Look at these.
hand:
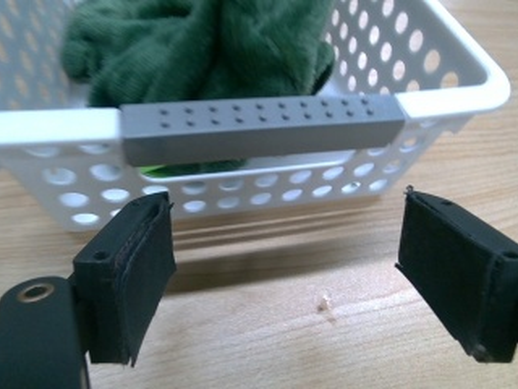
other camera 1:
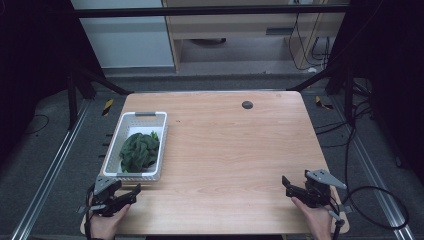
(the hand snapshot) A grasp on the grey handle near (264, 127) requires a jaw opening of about 0.016 m.
